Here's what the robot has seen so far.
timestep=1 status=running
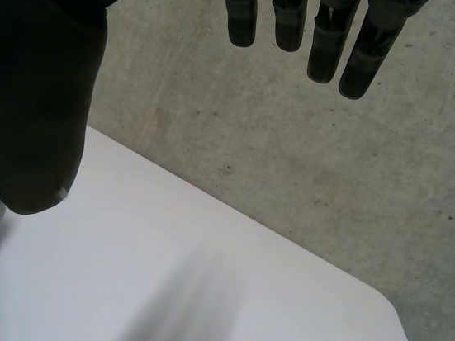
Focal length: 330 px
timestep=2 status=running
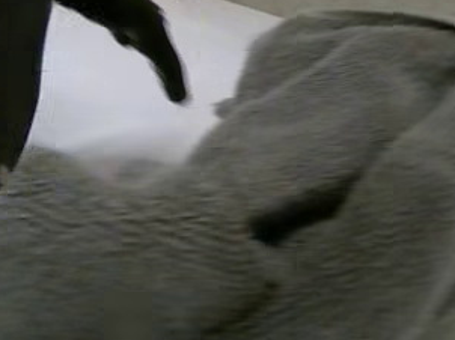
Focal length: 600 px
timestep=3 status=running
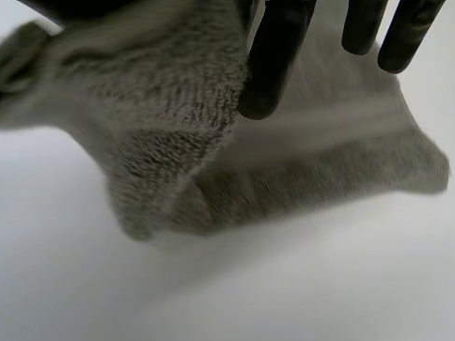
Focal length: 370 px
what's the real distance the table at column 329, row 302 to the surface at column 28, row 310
7.0 in.
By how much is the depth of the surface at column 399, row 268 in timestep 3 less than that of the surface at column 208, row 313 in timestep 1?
6.2 in.
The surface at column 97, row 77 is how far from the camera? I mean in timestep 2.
23.5 in.
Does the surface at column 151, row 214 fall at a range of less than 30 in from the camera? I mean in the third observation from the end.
Yes.
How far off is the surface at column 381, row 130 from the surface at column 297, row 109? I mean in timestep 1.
6.6 in.
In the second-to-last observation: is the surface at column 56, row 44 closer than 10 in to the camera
No.
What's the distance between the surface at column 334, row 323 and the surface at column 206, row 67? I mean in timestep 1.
20.9 in.
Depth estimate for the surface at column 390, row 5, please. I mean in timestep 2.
30.7 in.
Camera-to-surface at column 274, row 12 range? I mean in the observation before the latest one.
35.8 in.
